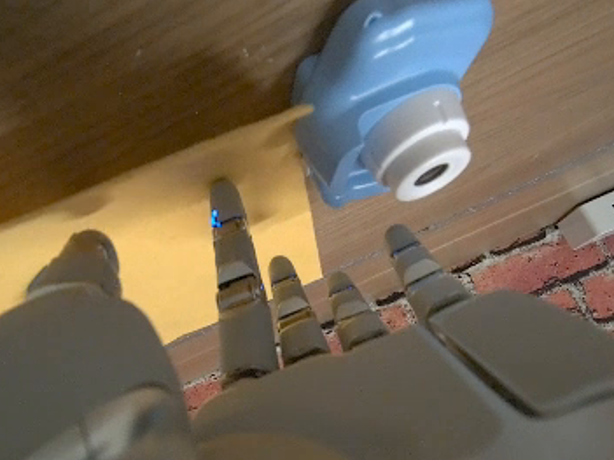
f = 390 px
Input: Estimate depth: the surface at (x=6, y=259).
A. 15.5 centimeters
B. 8.6 centimeters
Output: A. 15.5 centimeters
Input: Tell me the distance from the camera to the surface at (x=497, y=174).
A. 20.5 centimeters
B. 33.1 centimeters
Output: B. 33.1 centimeters
Input: Depth comparison between the surface at (x=583, y=233) and the surface at (x=494, y=112): which is farther?
A. the surface at (x=494, y=112)
B. the surface at (x=583, y=233)
Output: B. the surface at (x=583, y=233)
Input: Measure the straight-line distance from the surface at (x=583, y=233) to the surface at (x=494, y=112).
A. 44.3 centimeters
B. 89.0 centimeters
Output: A. 44.3 centimeters
Input: Farther one, the surface at (x=312, y=207) or the surface at (x=172, y=250)?
A. the surface at (x=312, y=207)
B. the surface at (x=172, y=250)
Output: A. the surface at (x=312, y=207)
